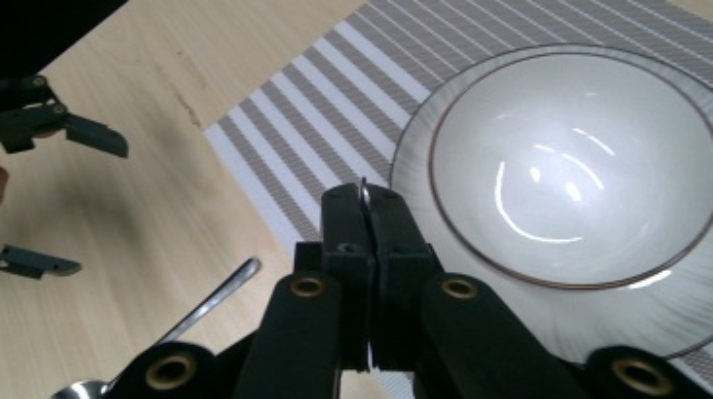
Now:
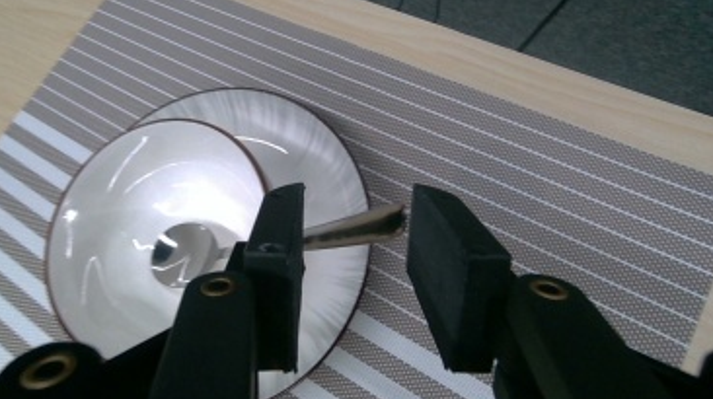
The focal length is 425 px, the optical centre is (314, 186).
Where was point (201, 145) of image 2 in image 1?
[624, 88]
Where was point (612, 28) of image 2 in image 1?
out of view
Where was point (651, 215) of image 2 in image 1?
out of view
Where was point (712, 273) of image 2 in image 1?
out of view
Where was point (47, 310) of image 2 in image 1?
hidden
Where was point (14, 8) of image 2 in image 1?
out of view
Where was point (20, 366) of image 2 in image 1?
on the gripper
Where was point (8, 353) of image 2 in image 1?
[296, 229]
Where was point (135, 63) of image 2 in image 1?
[471, 3]
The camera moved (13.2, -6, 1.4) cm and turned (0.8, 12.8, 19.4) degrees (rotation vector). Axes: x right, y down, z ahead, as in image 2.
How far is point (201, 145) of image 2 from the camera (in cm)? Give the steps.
In image 1: (624, 88)
Lens distortion: small
Corrected for the turn = (624, 88) rotated by (-0.8, -12.8, -19.4) degrees = (457, 33)
Shift in x = 457 - 201 = 256 px
Pixels from centre = 457 - 314 = 143 px
Depth = (focal length * move right - pixels from centre * move ahead) / shift = (425 * 13.2 - 143 * 1.4) / 256 = (5610 - 200.2) / 256 = 5409.8 / 256 = 21.1 cm
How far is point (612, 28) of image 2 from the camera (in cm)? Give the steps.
In image 1: out of view, so can't triangulate
Depth ~ 99.6 cm
